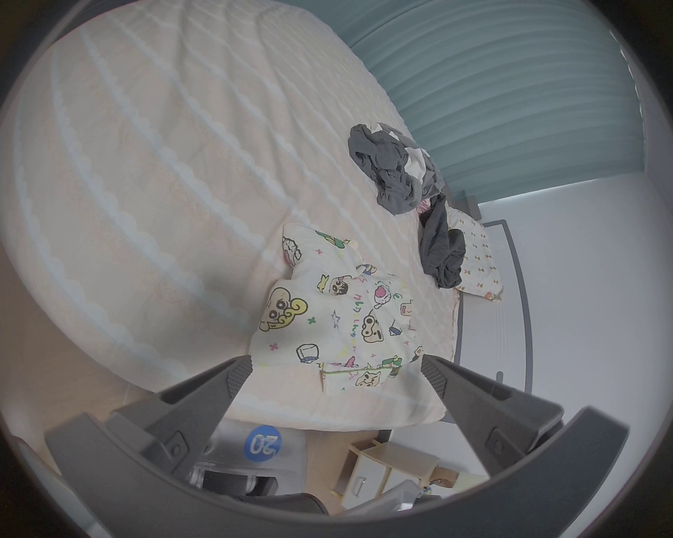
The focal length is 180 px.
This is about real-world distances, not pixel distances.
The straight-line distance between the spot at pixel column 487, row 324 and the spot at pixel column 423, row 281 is 30.2 in.
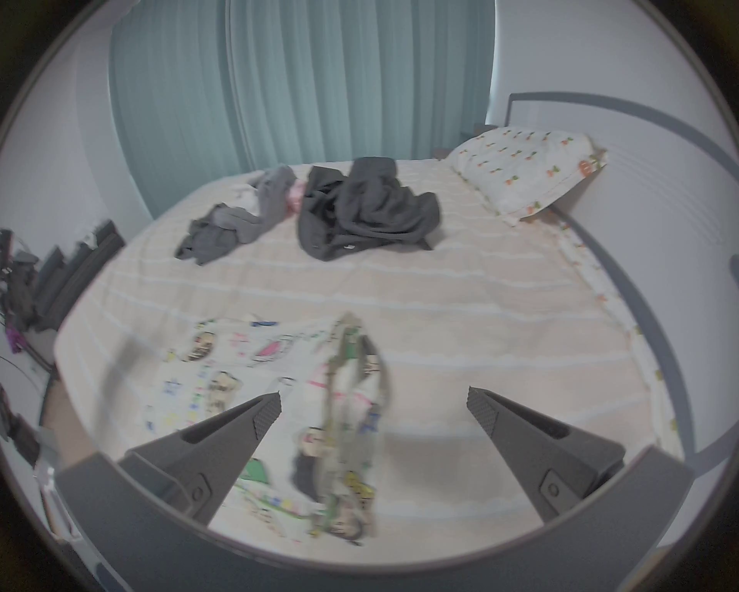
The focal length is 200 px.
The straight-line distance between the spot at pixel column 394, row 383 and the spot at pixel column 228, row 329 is 8.9 in.
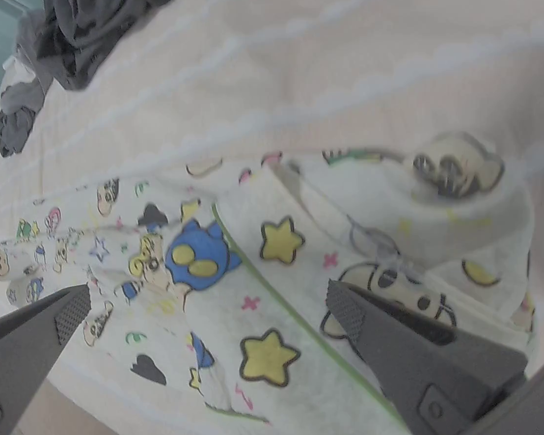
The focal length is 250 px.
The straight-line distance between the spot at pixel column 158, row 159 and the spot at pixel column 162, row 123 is 1.4 in.
